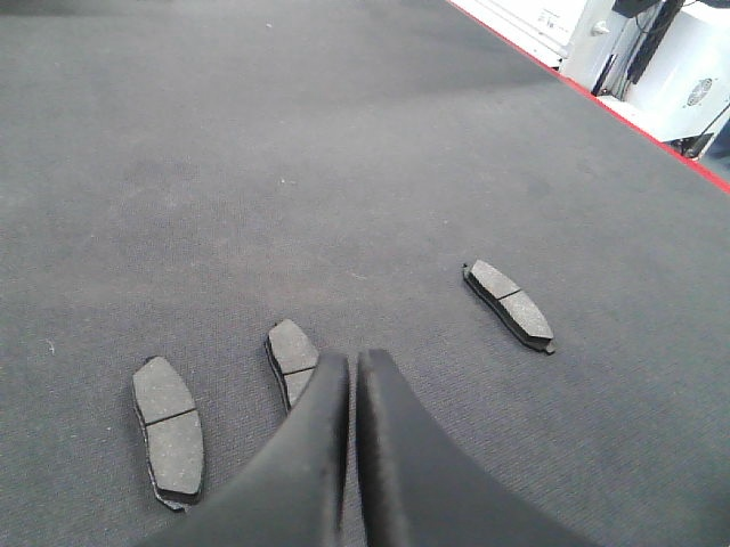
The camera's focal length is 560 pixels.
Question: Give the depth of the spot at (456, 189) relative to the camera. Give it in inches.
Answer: roughly 25.7 in

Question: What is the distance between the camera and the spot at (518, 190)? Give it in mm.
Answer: roughly 678 mm

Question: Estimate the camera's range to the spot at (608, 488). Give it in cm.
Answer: roughly 40.3 cm

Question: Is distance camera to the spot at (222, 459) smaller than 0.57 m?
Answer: yes

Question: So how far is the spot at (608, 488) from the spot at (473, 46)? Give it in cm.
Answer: roughly 81.7 cm

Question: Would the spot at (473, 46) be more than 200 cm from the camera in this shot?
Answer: no

